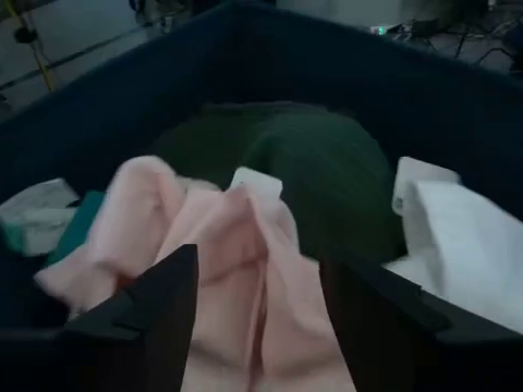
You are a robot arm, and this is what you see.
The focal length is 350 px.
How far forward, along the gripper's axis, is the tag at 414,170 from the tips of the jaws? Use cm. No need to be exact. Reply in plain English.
Roughly 9 centimeters ahead of the tips.
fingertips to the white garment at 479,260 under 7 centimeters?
Nope.
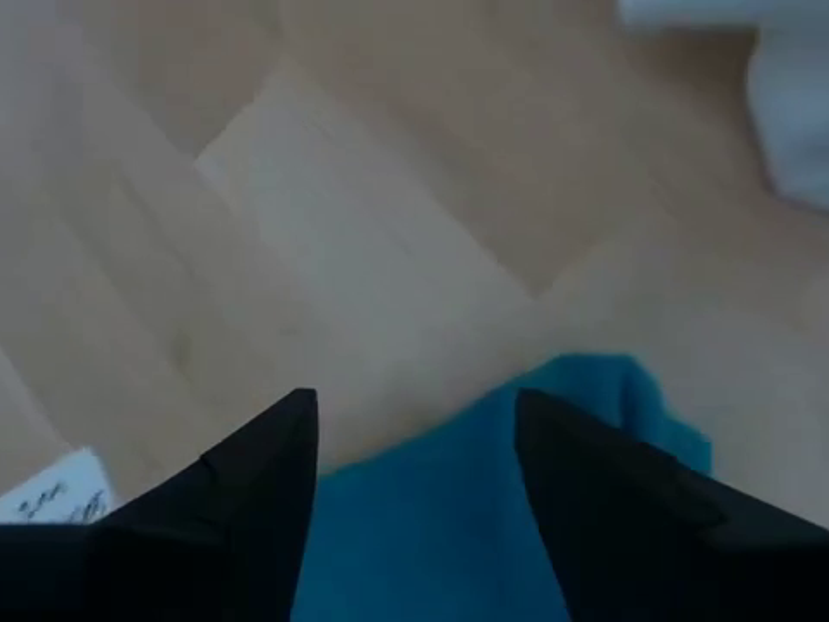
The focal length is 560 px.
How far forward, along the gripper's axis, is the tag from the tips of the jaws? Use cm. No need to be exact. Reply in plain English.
Roughly 4 centimeters ahead of the tips.
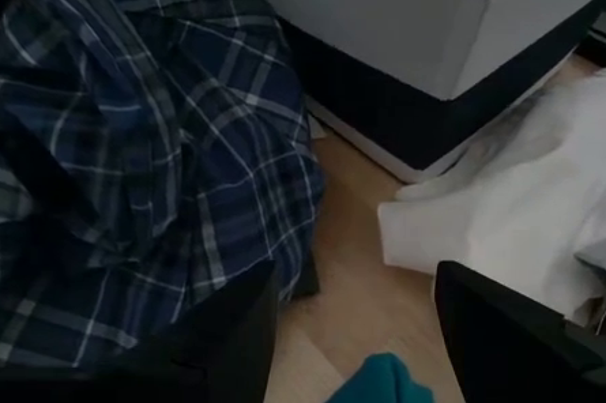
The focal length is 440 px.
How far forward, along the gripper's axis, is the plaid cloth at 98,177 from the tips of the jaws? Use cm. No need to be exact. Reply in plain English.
Roughly 5 centimeters ahead of the tips.
